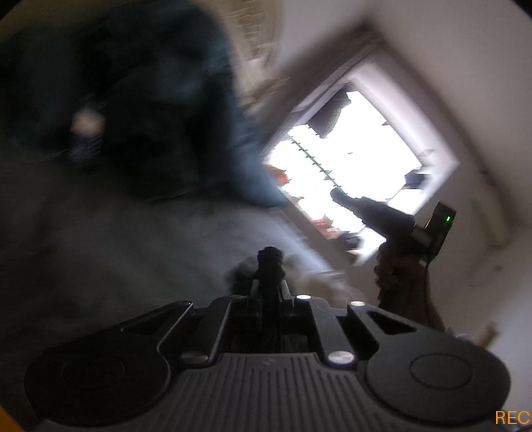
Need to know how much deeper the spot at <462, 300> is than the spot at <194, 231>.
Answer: The spot at <462, 300> is farther by 64.5 inches.
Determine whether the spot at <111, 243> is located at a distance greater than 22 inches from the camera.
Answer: No.
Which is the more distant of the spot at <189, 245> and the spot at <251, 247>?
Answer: The spot at <251, 247> is deeper.
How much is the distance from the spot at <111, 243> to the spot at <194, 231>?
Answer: About 8.9 inches apart.
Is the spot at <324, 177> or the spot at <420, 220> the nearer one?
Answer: The spot at <420, 220> is in front.
